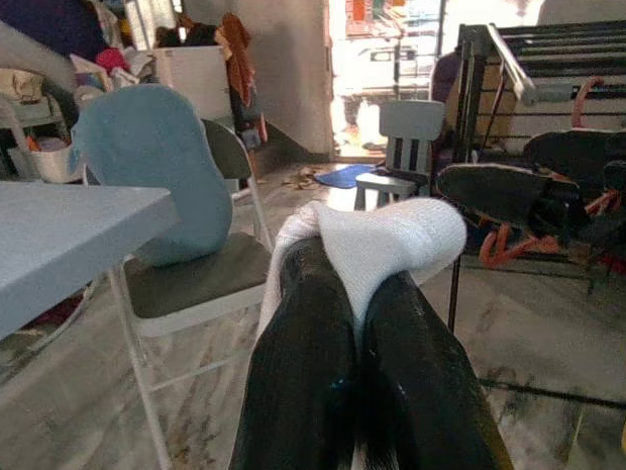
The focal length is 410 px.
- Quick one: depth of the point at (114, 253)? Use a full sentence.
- From where the picture was taken, the point at (114, 253) is about 18.6 in away.
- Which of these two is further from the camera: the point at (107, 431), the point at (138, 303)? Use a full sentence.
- Ranking the point at (107, 431) and the point at (138, 303) by depth, the farther comes out as the point at (107, 431).
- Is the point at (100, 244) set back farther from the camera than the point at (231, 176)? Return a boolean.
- False
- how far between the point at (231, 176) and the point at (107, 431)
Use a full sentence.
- Taking depth into account, the point at (231, 176) and the point at (107, 431) are 29.2 in apart.
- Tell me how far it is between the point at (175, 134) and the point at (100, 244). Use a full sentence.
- The distance from the point at (175, 134) to the point at (100, 244) is 24.5 in.
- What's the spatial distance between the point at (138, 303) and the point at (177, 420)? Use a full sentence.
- The segment joining the point at (138, 303) and the point at (177, 420) has a length of 15.2 in.
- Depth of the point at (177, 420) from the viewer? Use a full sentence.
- The point at (177, 420) is at a depth of 43.0 in.
